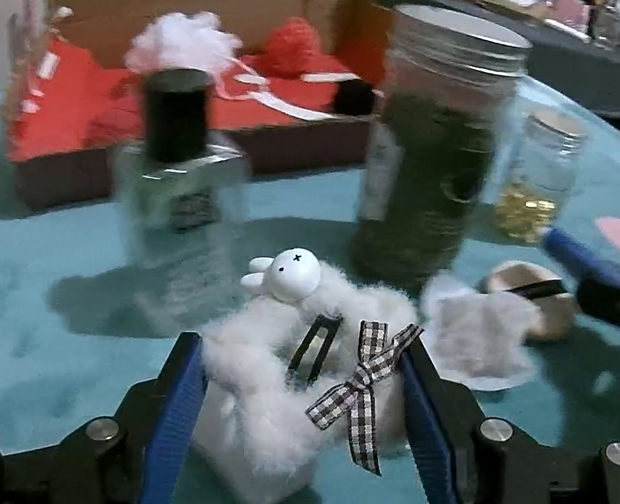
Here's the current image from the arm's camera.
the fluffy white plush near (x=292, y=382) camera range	10.8cm.
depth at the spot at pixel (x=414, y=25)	14.3cm.
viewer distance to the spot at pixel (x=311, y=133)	26.1cm.
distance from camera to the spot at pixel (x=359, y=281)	21.9cm.
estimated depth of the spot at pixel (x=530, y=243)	25.8cm.
